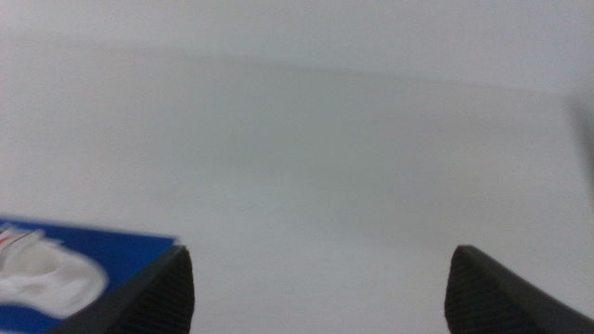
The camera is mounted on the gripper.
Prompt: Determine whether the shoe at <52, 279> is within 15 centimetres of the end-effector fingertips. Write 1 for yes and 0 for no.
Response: 0

